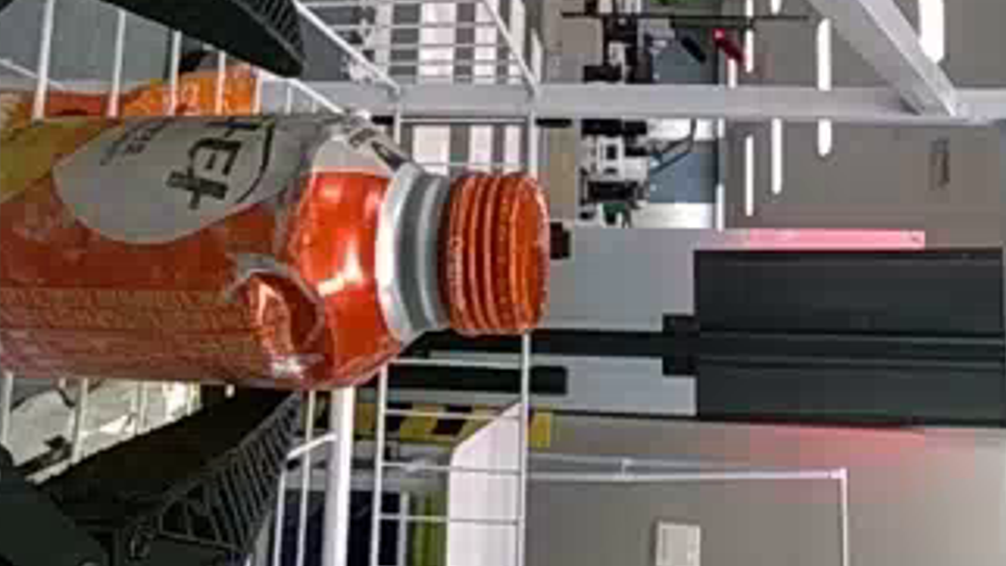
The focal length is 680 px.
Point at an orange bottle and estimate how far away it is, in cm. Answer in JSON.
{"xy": [239, 251], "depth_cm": 13.1}
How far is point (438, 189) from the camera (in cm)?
14.8
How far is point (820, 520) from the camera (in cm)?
180.8
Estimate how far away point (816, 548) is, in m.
1.801
